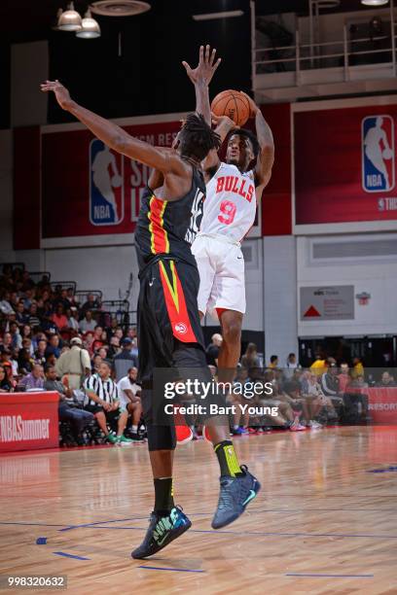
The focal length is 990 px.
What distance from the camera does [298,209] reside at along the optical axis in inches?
1047

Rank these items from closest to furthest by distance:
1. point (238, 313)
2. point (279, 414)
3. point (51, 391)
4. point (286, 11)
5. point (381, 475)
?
point (238, 313)
point (381, 475)
point (51, 391)
point (279, 414)
point (286, 11)

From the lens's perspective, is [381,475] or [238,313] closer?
[238,313]

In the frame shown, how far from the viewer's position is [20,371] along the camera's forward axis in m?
16.4

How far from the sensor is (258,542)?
5.42 metres

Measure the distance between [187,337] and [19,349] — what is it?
1261 cm

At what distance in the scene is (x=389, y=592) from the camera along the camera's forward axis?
13.3 ft

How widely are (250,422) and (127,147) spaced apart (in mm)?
14498

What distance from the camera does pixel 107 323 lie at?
24.3 m

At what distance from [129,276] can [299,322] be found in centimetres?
504

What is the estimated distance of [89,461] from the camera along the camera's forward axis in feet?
41.1

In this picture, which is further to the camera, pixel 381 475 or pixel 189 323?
pixel 381 475

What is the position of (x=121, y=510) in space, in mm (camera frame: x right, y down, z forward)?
(-556, 1536, 7102)

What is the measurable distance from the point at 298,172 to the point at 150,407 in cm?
2205

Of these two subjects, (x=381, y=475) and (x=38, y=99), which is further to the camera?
(x=38, y=99)

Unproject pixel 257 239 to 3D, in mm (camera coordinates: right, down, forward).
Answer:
(1607, -1581, 26953)

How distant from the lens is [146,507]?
23.6 ft

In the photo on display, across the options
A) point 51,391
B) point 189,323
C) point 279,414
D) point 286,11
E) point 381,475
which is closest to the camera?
point 189,323

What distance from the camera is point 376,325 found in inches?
1022

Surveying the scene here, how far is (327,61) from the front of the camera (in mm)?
25531

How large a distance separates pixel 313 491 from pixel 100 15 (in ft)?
70.7

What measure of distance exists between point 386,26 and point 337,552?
72.7 feet

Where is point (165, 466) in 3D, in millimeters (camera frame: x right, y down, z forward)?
(-171, 886, 5184)
